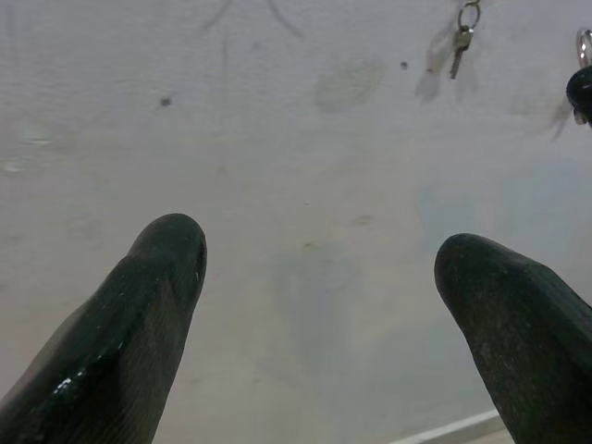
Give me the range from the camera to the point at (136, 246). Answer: 0.08 m
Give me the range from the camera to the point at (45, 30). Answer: 0.30 m
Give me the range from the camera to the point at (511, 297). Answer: 0.07 m
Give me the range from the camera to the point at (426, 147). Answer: 0.48 m
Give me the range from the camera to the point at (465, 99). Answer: 0.46 m
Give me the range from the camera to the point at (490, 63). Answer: 0.45 m
